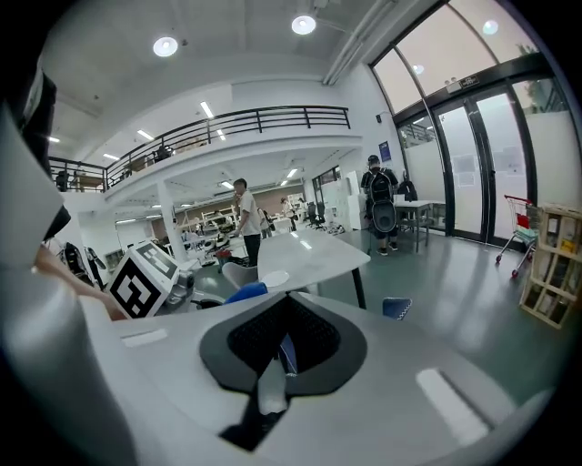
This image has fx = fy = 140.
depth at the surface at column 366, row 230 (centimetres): 355
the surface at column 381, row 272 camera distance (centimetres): 166
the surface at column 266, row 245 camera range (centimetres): 137
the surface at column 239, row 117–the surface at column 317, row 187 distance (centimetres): 417
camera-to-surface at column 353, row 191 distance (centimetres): 405
